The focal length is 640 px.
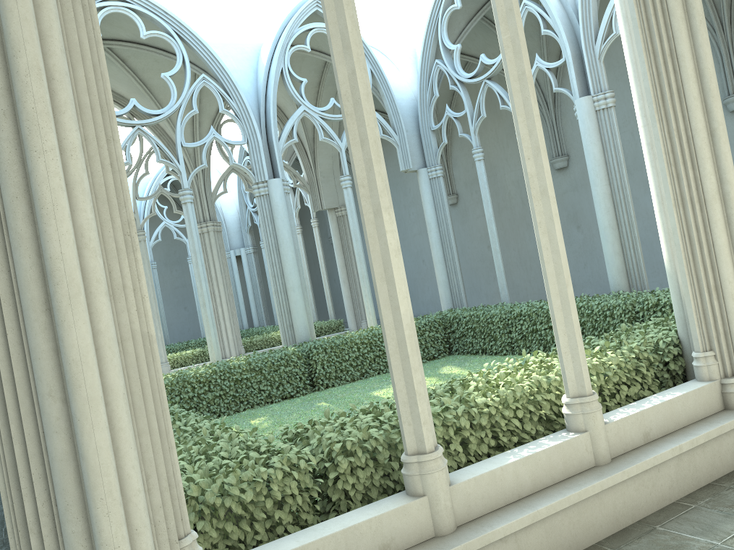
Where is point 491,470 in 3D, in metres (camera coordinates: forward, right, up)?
(3.71, 0.72, -1.13)

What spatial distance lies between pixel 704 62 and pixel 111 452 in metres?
4.80

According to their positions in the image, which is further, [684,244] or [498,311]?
[498,311]

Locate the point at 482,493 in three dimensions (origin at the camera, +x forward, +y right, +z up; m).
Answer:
(3.66, 0.66, -1.25)

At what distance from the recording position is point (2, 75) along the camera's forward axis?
2.56m

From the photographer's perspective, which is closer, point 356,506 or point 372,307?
point 356,506

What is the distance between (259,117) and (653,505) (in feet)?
34.1

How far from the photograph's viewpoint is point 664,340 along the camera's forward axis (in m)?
5.22

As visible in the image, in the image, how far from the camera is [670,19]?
487 cm

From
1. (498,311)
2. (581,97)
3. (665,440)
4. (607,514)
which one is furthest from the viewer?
(498,311)

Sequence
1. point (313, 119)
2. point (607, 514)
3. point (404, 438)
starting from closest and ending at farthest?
point (404, 438) < point (607, 514) < point (313, 119)

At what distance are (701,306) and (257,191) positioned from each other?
888 centimetres

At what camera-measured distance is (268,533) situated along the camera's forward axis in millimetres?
3539

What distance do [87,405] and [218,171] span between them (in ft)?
84.4

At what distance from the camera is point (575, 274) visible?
16.6m

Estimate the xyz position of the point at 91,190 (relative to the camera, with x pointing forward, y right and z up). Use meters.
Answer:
(2.75, -1.18, 0.36)

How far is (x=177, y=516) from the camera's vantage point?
2.88 metres

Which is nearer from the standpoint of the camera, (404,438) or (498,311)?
(404,438)

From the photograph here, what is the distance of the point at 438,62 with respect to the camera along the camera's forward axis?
1347 cm

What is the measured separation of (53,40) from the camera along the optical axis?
8.77ft

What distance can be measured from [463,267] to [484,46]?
6908mm

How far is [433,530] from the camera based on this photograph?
11.4ft

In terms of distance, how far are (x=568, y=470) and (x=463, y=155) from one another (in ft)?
54.1
